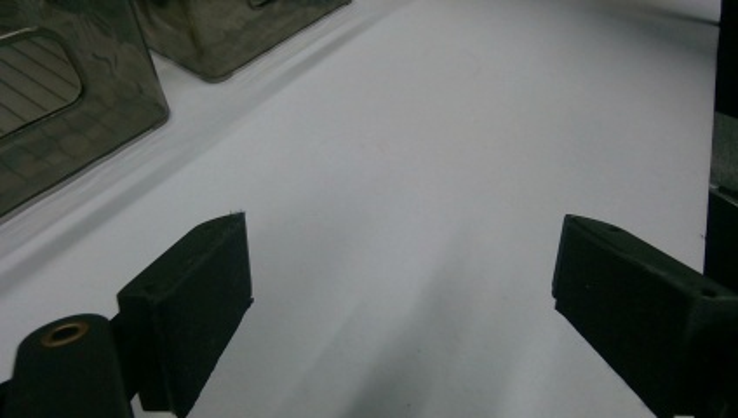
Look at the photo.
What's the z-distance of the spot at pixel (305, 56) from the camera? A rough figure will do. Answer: The depth is 253 mm.
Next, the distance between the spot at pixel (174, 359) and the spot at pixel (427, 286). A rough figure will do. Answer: Roughly 113 mm.
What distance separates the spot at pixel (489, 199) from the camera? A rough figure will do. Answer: I'd estimate 195 mm.
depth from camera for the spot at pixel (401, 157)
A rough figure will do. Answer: It's 206 mm away.
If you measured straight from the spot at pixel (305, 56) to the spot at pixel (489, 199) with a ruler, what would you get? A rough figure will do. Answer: Roughly 155 mm.
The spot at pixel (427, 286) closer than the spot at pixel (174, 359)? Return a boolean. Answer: false
